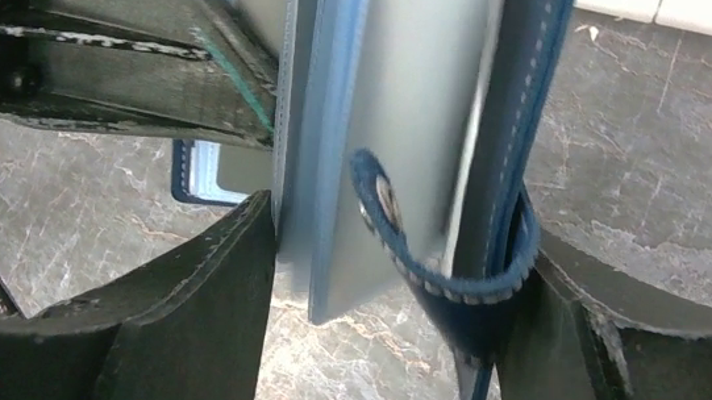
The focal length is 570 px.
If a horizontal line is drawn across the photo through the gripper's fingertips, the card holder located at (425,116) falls above it.
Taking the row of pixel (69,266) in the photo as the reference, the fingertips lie above it.
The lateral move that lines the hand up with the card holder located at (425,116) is 1.1 cm to the right.
